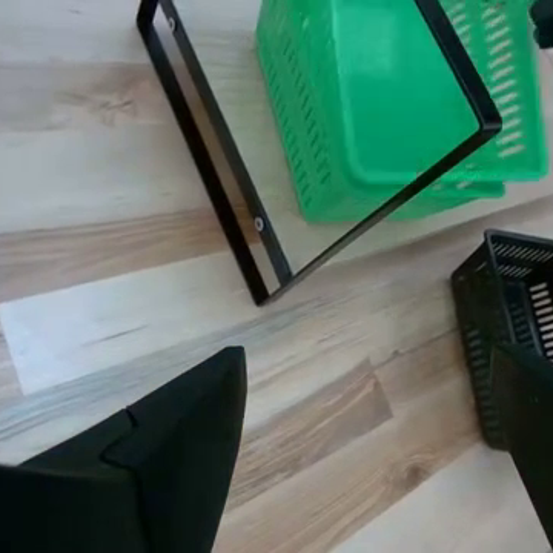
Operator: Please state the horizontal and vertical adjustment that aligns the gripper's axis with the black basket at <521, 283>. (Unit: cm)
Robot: right by 15.9; down by 9.1
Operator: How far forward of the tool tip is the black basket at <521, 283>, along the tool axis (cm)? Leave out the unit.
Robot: 30.4
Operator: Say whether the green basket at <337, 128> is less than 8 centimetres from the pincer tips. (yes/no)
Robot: No.
